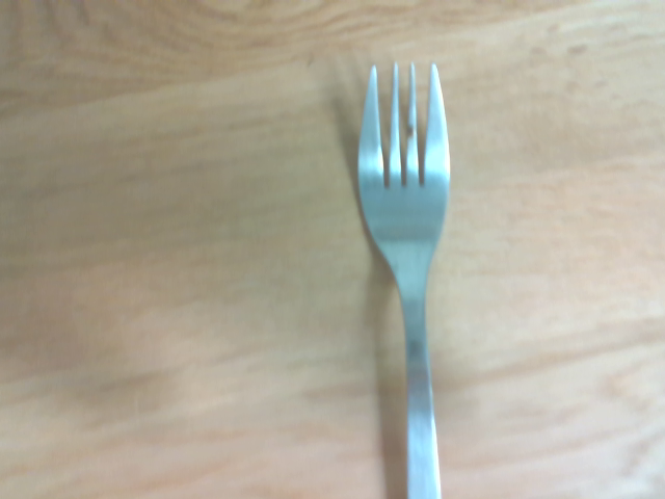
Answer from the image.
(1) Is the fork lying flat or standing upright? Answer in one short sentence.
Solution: The fork is lying flat.
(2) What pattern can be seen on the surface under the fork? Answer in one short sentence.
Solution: The surface has a light brown wood grain pattern.
(3) is the surface at x=28, y=424 closer than 10 in to the camera
(yes/no)
Solution: Yes.
(4) distance camera the fork near x=407, y=209
(Unit: inches)
Solution: Approximately 7.6 in.
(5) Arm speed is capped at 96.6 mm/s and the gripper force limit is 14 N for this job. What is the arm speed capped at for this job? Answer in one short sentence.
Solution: The arm speed is capped at 96.6 mm/s.
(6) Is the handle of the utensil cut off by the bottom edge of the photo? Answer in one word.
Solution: Yes
(7) depth from camera for the surface at x=535, y=210
(Unit: inches)
Solution: Approximately 7.7 in.
(8) What's the 3D distance the fork near x=407, y=209 to the surface at x=21, y=128 (inches)?
Solution: Approximately 4.8 in.
